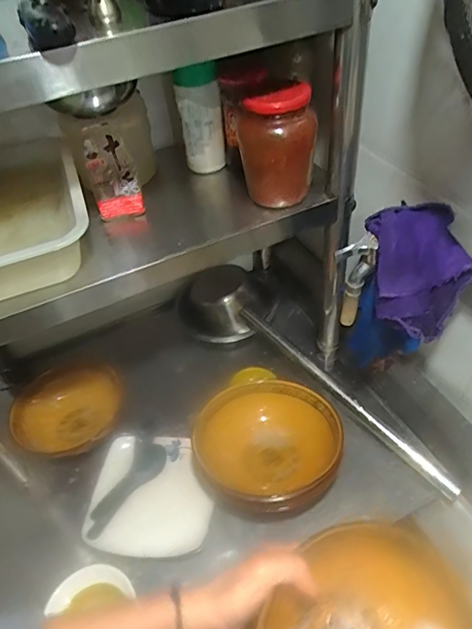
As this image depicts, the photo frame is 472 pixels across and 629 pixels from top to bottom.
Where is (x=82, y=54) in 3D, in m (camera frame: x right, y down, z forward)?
(-0.129, -0.220, 0.396)

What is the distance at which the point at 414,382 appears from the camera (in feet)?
2.34

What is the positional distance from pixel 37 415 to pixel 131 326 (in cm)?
24.2

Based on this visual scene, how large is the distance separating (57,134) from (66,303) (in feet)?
1.01

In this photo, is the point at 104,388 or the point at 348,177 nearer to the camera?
the point at 348,177

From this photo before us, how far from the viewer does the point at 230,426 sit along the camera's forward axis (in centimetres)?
71.5

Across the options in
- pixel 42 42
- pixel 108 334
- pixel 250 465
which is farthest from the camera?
pixel 108 334

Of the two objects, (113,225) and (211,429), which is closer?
(113,225)

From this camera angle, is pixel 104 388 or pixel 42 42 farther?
pixel 104 388

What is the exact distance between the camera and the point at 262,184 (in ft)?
1.99

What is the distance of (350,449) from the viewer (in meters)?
0.75

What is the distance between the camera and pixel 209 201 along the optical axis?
2.218 ft

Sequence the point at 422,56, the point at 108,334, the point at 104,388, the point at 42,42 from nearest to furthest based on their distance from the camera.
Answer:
the point at 42,42
the point at 422,56
the point at 104,388
the point at 108,334

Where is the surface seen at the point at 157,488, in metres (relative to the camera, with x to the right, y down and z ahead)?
(-0.122, 0.270, 0.728)

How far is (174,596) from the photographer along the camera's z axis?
0.38 m

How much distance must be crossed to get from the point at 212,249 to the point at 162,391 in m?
0.35

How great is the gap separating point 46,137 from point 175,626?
2.081 feet

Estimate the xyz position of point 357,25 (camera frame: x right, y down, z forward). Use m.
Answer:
(0.127, -0.303, 0.490)

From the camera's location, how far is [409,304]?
552 mm

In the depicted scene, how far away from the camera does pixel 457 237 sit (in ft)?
1.83

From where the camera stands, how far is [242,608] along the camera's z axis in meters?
0.38

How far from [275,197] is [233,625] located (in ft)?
1.57

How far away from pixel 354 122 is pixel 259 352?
0.47 metres
